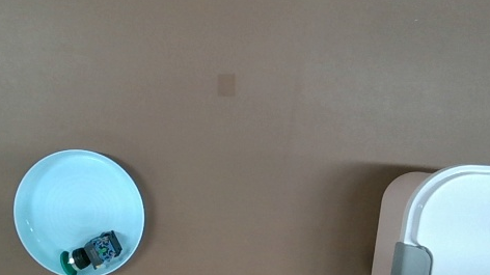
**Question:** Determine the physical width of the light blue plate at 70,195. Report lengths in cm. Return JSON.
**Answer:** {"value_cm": 18.7}

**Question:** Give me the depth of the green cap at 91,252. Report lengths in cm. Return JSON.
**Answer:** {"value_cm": 55.4}

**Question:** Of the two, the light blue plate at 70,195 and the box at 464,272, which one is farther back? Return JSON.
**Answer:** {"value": "light blue plate"}

